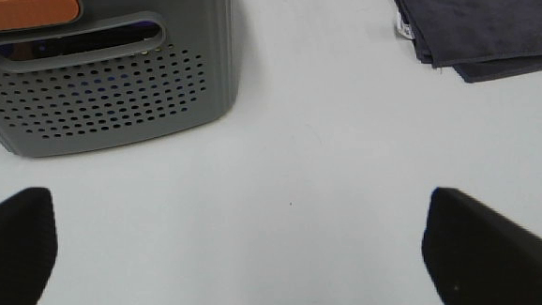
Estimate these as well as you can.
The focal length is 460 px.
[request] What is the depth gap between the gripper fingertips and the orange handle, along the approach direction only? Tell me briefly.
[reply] Something like 0.169 meters.
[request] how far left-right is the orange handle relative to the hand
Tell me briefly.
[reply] Roughly 0.131 meters left for the orange handle.
